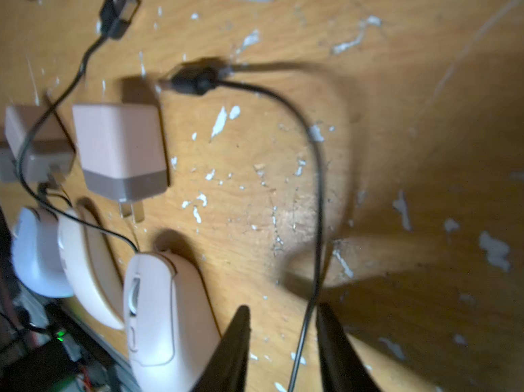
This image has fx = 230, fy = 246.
Input: Relative to the gripper, is the black plug at [118, 9] on the left? True or false?
Output: true
Input: Would the gripper still be short of the black plug at [118, 9] after advancing 30 millimetres in the direction it points? True or false?
Output: true
Input: wrist view, fingers at the black plug at [118, 9], up or down?
Output: up
